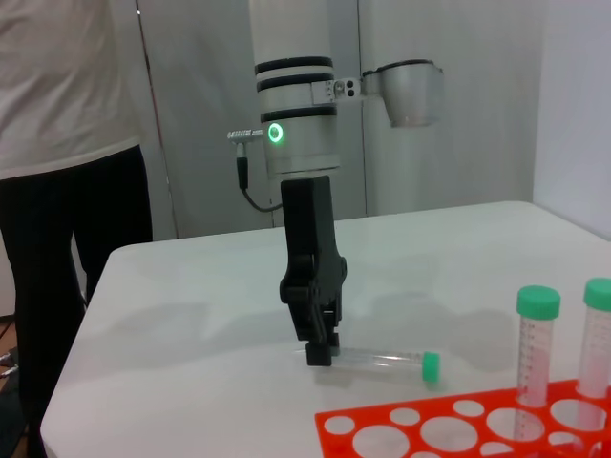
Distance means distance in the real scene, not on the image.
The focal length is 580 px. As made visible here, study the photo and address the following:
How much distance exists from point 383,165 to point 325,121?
5.043ft

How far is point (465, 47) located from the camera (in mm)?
1272

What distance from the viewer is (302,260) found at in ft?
1.384

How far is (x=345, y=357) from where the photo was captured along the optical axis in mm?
494

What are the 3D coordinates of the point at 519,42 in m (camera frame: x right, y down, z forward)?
(0.386, -0.350, 1.084)

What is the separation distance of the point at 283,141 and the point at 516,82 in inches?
33.77

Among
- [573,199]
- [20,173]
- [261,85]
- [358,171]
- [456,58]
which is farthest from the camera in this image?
[358,171]

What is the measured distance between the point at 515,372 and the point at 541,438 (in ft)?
0.589

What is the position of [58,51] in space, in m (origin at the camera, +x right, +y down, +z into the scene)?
(-0.441, -0.313, 1.017)

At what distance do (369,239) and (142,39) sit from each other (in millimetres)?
1432

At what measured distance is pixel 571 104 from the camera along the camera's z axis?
2.476 ft

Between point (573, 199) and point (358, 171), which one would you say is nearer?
point (573, 199)

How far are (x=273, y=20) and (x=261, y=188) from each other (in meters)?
1.739

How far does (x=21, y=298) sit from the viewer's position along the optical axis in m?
1.185

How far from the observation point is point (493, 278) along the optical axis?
0.643 m

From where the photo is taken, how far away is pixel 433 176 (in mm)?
1529

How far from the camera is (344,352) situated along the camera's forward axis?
1.643ft

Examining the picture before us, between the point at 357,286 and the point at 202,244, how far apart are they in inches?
9.70

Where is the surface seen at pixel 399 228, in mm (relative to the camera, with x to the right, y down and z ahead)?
(122, -3, 806)

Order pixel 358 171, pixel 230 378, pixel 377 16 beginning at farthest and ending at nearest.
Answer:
1. pixel 358 171
2. pixel 377 16
3. pixel 230 378

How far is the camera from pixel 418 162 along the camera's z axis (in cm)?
161.6

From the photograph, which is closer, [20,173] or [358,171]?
[20,173]
